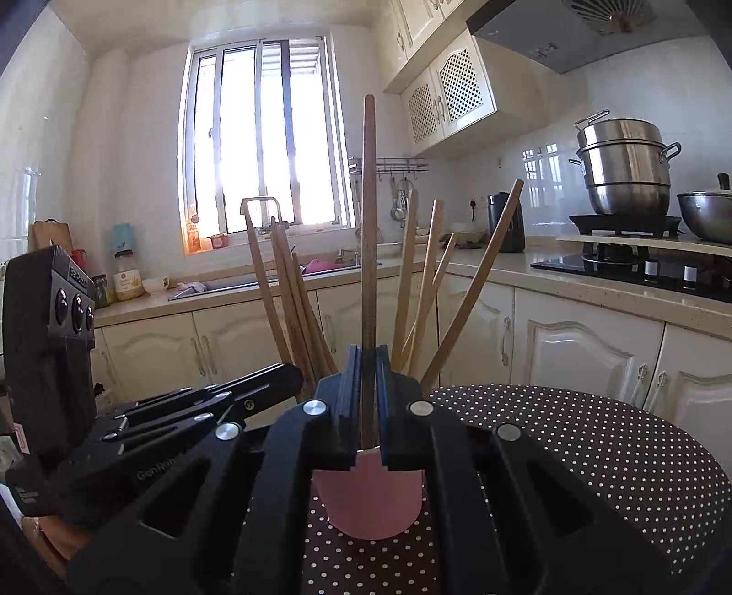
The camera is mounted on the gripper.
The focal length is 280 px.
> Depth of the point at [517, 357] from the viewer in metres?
Roughly 0.65 m
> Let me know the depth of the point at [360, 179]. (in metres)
Roughly 1.45 m
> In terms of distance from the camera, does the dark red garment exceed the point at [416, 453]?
This image doesn't seem to have a dark red garment in it.
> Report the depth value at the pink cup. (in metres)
Roughly 0.14 m
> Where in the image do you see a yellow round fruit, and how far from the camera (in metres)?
The camera can't see the yellow round fruit from here.
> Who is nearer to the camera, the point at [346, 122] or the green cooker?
I can't answer that: there isn't a green cooker in the photo.
